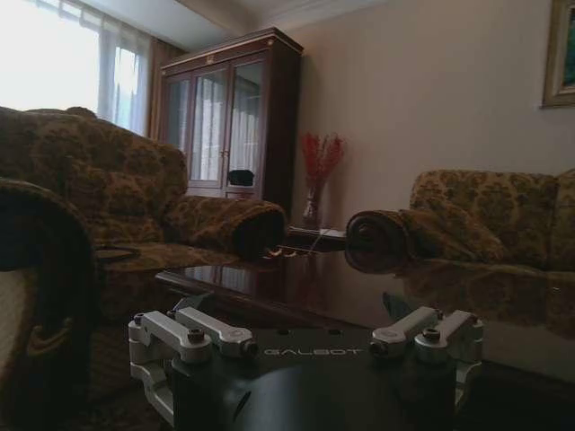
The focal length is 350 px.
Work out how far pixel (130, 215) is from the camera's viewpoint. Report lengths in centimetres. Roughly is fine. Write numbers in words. One hundred fifty centimetres.
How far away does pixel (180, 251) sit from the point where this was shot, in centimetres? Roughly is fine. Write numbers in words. One hundred twenty-nine centimetres.
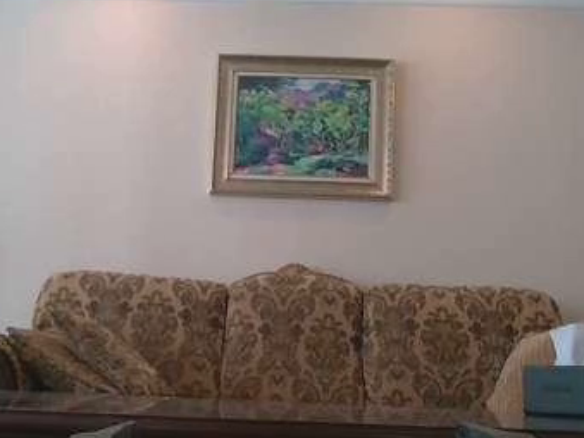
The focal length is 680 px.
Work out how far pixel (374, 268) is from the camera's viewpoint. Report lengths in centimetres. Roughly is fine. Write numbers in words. Two hundred eighty-eight centimetres.
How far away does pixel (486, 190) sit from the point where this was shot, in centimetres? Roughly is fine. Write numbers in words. Two hundred ninety-seven centimetres.
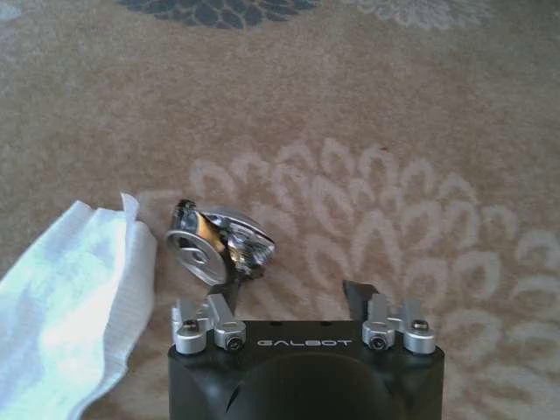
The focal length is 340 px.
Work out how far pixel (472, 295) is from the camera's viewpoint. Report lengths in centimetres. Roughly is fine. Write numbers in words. Twenty-eight centimetres.
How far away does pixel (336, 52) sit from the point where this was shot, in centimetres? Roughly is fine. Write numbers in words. Forty-six centimetres.
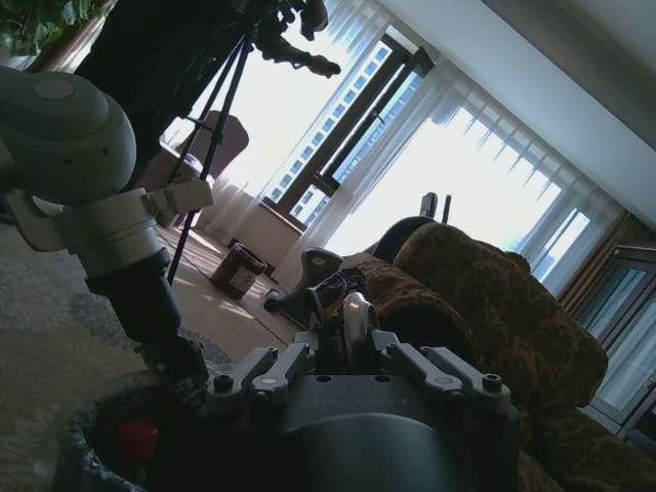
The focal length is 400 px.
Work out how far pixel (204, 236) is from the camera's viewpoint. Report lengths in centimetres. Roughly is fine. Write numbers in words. Three hundred ten centimetres.
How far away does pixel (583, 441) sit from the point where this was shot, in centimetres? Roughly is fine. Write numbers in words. One hundred thirty-three centimetres.
